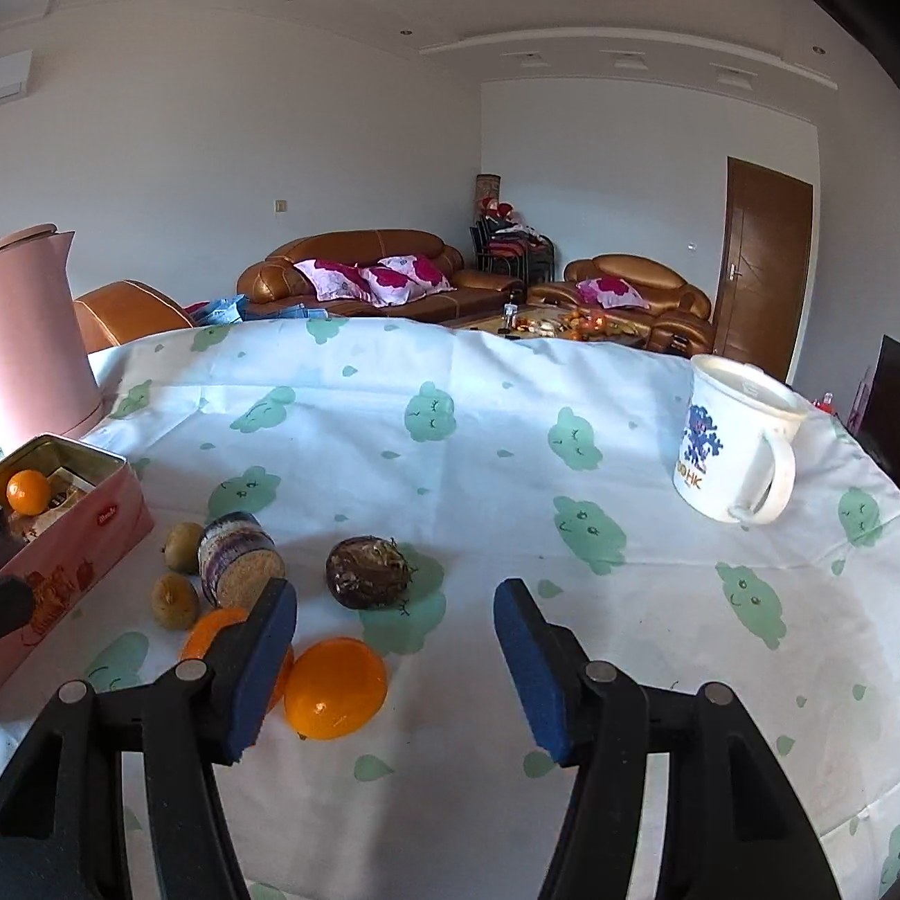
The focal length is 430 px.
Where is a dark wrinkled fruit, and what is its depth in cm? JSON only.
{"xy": [367, 572], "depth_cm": 18.9}
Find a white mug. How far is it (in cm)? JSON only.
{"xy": [734, 444], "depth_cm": 20.7}
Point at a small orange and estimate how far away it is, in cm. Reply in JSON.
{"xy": [28, 492], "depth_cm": 23.3}
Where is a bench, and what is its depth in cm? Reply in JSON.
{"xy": [527, 444], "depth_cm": 32.3}
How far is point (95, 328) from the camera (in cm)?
108.6
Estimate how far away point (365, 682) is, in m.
0.134
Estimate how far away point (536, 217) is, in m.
3.559
